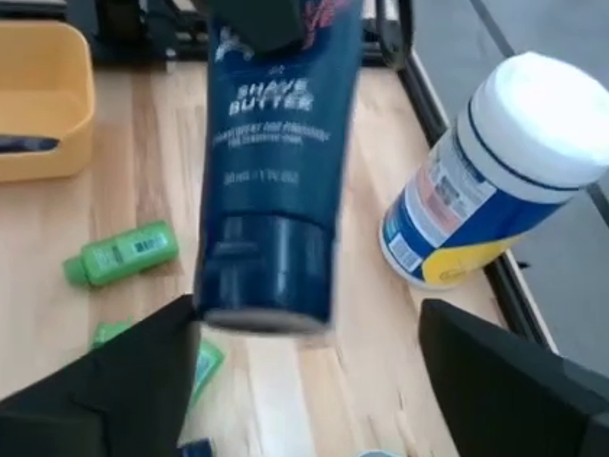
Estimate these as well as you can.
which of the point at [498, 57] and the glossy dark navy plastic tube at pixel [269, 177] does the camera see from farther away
point at [498, 57]
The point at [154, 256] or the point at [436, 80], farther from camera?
point at [436, 80]
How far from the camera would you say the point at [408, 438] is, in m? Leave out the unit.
0.41
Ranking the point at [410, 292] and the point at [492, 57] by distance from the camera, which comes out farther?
point at [492, 57]
